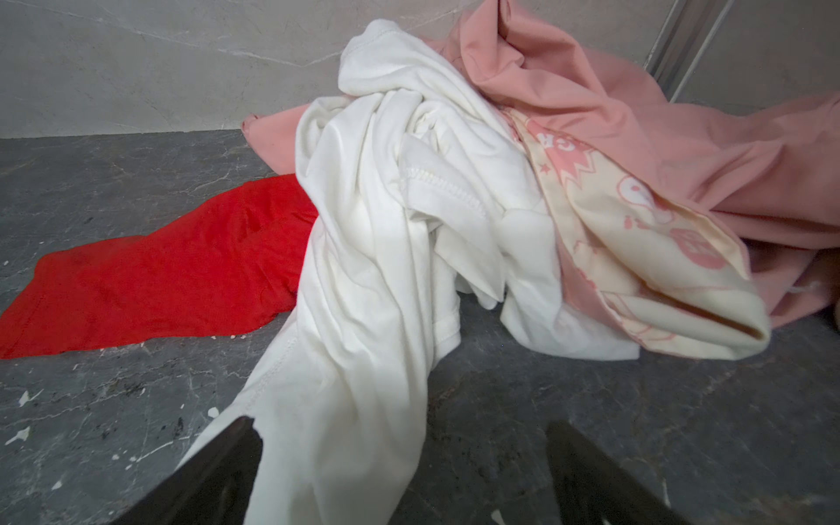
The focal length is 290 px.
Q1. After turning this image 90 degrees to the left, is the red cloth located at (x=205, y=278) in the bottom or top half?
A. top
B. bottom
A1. B

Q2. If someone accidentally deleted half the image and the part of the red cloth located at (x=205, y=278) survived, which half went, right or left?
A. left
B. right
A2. B

